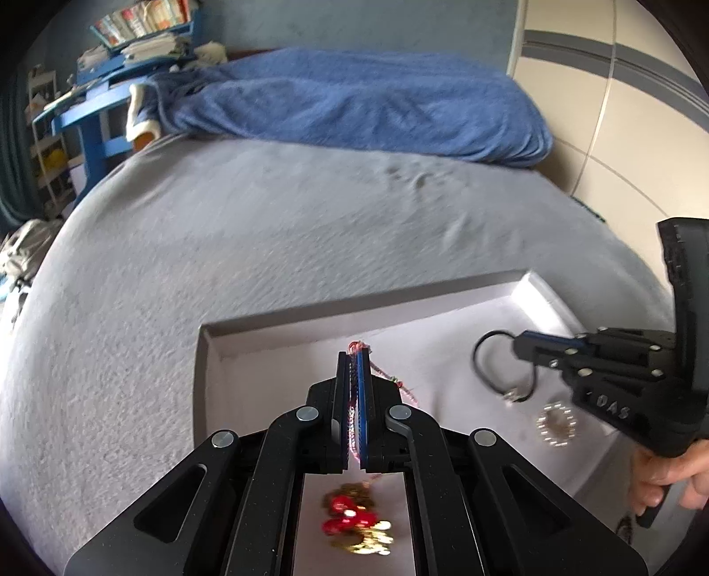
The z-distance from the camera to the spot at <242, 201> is 345 millimeters.
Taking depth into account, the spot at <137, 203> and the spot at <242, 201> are 190 millimeters apart.
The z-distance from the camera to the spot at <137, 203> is 314 millimeters.
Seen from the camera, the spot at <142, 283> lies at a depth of 213 millimeters.
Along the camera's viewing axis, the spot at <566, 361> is 127 millimeters out.
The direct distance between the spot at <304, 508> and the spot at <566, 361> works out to 174 millimeters.
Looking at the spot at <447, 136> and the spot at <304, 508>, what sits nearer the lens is the spot at <304, 508>.
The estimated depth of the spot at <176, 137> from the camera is 524 millimeters.
